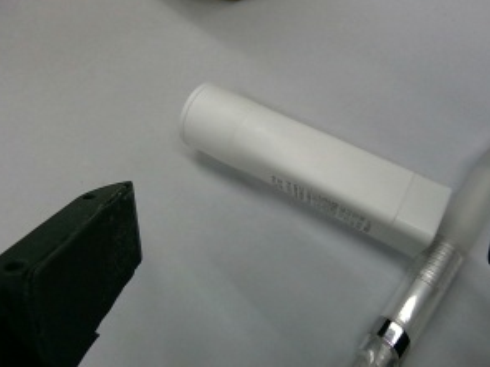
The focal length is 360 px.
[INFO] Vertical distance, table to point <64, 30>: 0.00m
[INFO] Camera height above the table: 0.12m
